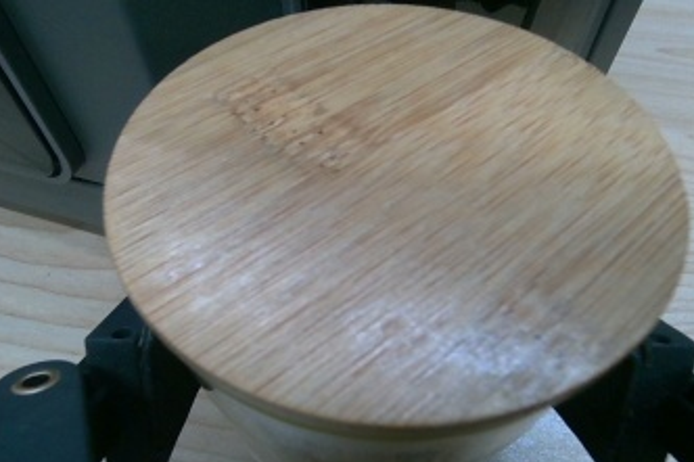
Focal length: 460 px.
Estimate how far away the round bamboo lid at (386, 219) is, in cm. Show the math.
True span ≈ 5.4 cm
Edges: (107, 219), (686, 219)
Span in pixels = 686 − 107 = 579 px
Distance = focal length × true span ÷ span in pixels = 460 × 5.4 ÷ 579 = 4.3 cm
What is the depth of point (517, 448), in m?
0.116
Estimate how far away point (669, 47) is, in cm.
21.4
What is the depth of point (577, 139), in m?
0.047
